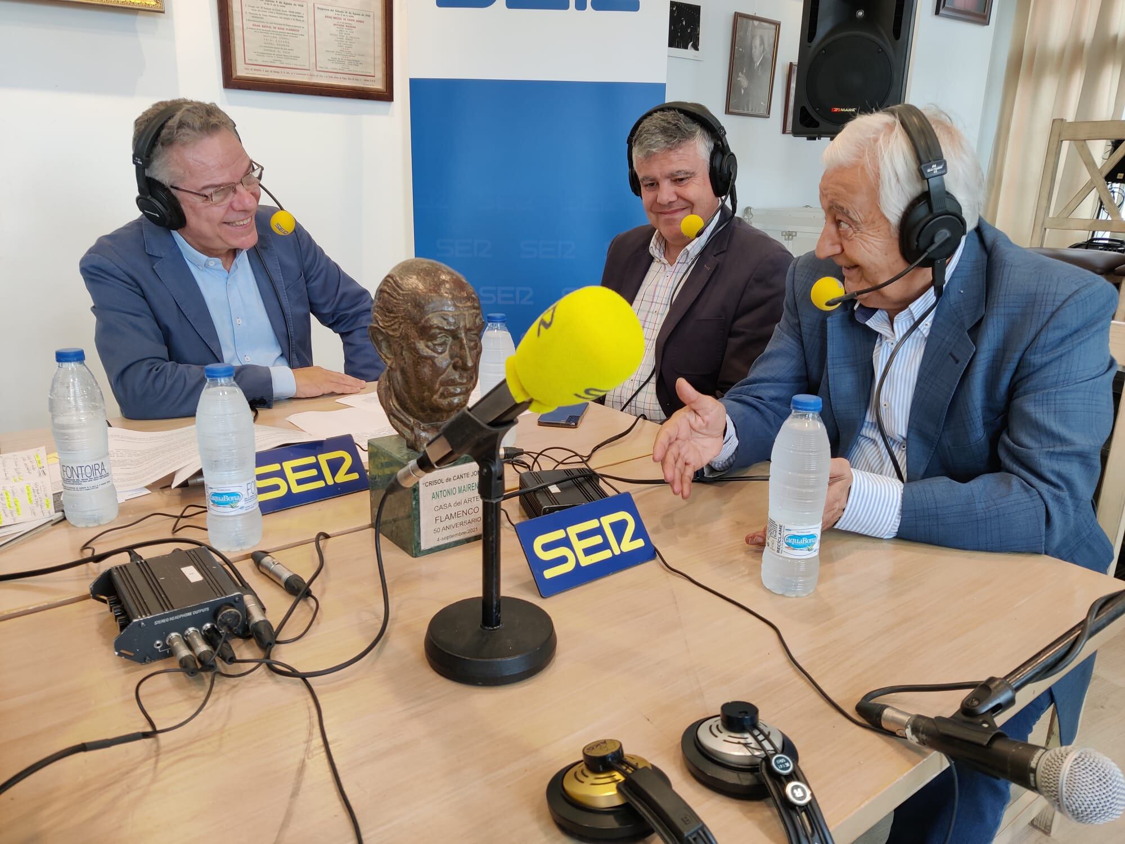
Question: Please, the length of the microphone stand seen at (488,616) in inches? Format: JSON
Answer: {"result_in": 10.2}

Question: Please, the length of the handheld microphone seen at (544,372) in inches? Format: JSON
Answer: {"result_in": 9.3}

Question: Please, the length of the water bottle seen at (795,501) in inches? Format: JSON
Answer: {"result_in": 8.8}

Question: Please, the length of the bronze bust in inches? Format: JSON
Answer: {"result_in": 8.9}

